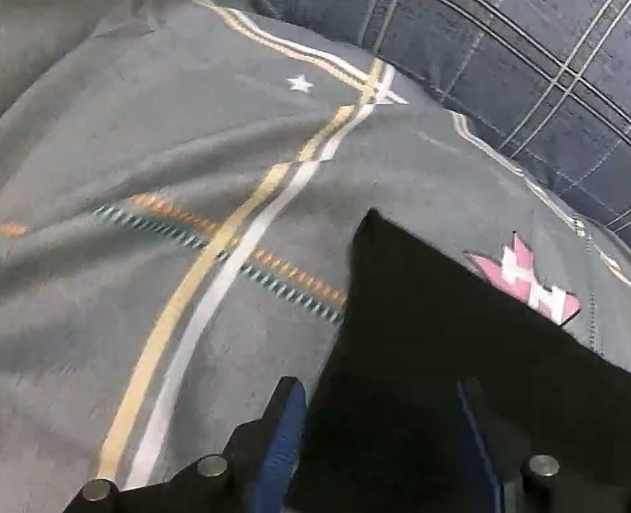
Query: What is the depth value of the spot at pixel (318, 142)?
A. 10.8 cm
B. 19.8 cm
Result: B.
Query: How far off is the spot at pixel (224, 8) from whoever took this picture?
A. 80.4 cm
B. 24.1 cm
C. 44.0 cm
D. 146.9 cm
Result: B.
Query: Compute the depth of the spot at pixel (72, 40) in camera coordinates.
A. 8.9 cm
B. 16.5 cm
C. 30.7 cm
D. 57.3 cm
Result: B.
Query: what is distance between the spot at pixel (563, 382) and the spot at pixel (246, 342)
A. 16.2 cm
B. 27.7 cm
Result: A.
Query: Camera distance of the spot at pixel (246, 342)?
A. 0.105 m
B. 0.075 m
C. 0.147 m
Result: C.
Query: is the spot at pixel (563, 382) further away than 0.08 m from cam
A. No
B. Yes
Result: B.
